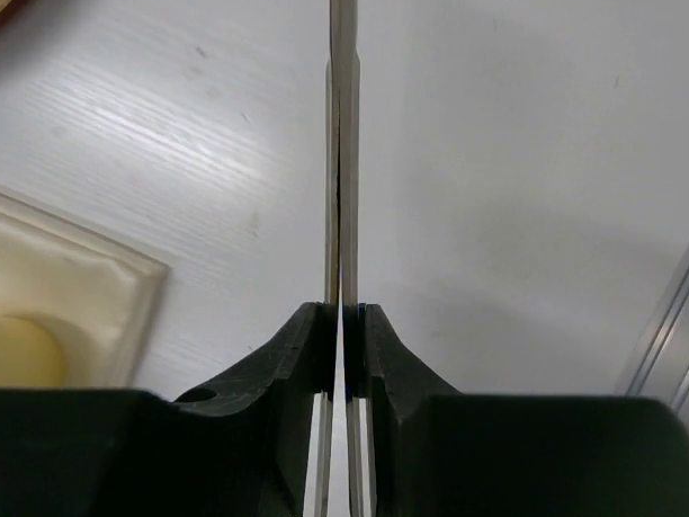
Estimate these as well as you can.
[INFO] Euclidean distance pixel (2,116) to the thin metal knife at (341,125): 183 mm
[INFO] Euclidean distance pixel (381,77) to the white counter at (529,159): 93 mm
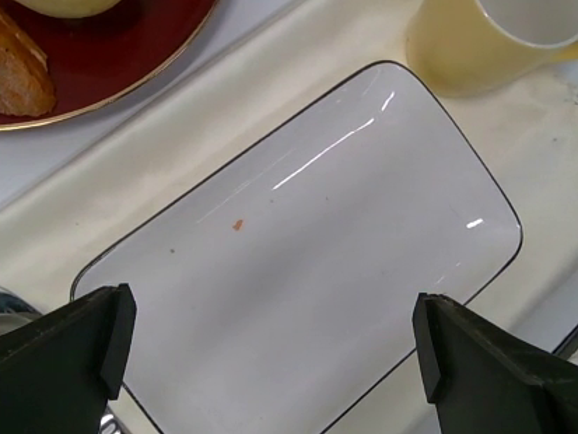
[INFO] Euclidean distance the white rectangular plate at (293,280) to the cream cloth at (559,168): 209 mm
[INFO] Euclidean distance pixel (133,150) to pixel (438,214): 193 mm
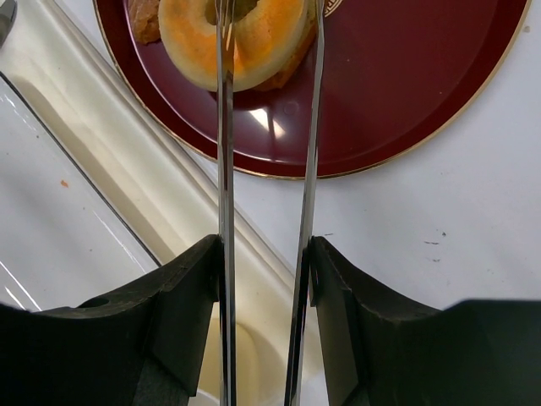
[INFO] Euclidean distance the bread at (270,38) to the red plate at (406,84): 112 mm
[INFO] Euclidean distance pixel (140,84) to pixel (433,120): 218 mm
